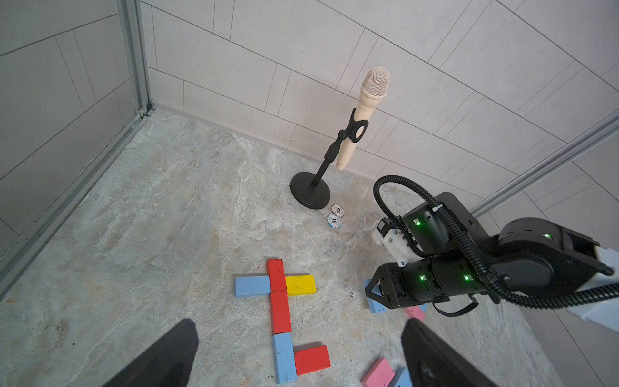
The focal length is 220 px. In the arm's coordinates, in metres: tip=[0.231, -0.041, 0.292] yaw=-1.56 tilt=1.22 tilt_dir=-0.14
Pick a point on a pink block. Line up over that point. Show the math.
Pink block: pixel (381, 374)
Going straight down, the gripper lands at: (223, 380)
Error right in the picture ≈ 0.259 m
Error up in the picture ≈ 0.011 m
Picture right, in the arm's axes = (cos(yaw), sin(yaw)) = (cos(-1.56), sin(-1.56)) = (0.011, -1.000)
Picture up, in the arm's axes = (-sin(yaw), cos(yaw)) = (1.000, 0.011)
Move = error right × picture right + error up × picture up = 0.259 × (0.011, -1.000) + 0.011 × (1.000, 0.011) = (0.014, -0.259) m
Goal = tip + move = (0.231, -0.041) + (0.014, -0.259) = (0.245, -0.300) m
Distance to move = √(0.014² + (-0.259)²) = 0.259 m
Lined up to begin with (within 0.02 m)? 0.259 ≥ 0.02, so no
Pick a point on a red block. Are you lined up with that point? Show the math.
Red block: pixel (312, 359)
Going straight down, the gripper lands at: (223, 380)
Error right in the picture ≈ 0.129 m
Error up in the picture ≈ 0.026 m
Picture right, in the arm's axes = (cos(yaw), sin(yaw)) = (cos(-1.56), sin(-1.56)) = (0.011, -1.000)
Picture up, in the arm's axes = (-sin(yaw), cos(yaw)) = (1.000, 0.011)
Move = error right × picture right + error up × picture up = 0.129 × (0.011, -1.000) + 0.026 × (1.000, 0.011) = (0.027, -0.129) m
Goal = tip + move = (0.231, -0.041) + (0.027, -0.129) = (0.258, -0.170) m
Distance to move = √(0.027² + (-0.129)²) = 0.132 m
Lined up (within 0.02 m)? 0.132 ≥ 0.02, so no
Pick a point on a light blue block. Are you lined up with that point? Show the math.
Light blue block: pixel (377, 307)
Going straight down, the gripper lands at: (223, 380)
Error right in the picture ≈ 0.276 m
Error up in the picture ≈ 0.114 m
Picture right, in the arm's axes = (cos(yaw), sin(yaw)) = (cos(-1.56), sin(-1.56)) = (0.011, -1.000)
Picture up, in the arm's axes = (-sin(yaw), cos(yaw)) = (1.000, 0.011)
Move = error right × picture right + error up × picture up = 0.276 × (0.011, -1.000) + 0.114 × (1.000, 0.011) = (0.117, -0.275) m
Goal = tip + move = (0.231, -0.041) + (0.117, -0.275) = (0.348, -0.316) m
Distance to move = √(0.117² + (-0.275)²) = 0.299 m
Lined up (within 0.02 m)? 0.299 ≥ 0.02, so no
